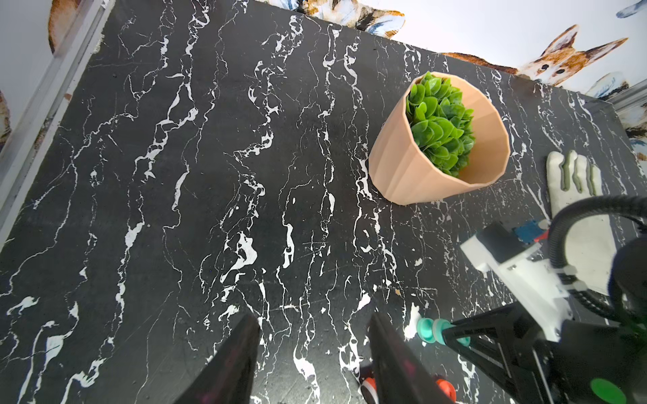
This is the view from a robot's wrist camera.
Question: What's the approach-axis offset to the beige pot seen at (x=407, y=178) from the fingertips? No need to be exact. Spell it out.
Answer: seven inches

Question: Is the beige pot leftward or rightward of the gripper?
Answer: right

